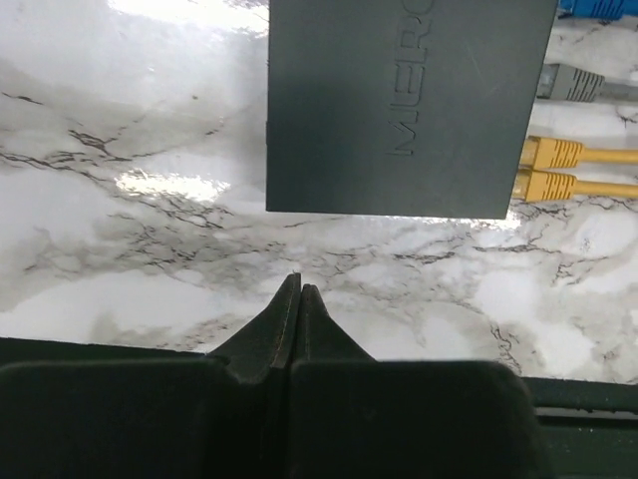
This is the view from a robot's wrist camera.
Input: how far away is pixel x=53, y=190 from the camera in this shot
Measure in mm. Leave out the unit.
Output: 163
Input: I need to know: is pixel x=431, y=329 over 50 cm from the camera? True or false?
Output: False
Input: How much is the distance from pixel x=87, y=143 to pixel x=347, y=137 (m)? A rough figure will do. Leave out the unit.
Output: 0.11
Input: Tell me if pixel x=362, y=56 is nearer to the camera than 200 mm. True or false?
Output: True
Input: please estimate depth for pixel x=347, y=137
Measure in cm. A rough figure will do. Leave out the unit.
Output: 13
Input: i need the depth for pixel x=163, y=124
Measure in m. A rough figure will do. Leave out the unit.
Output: 0.16
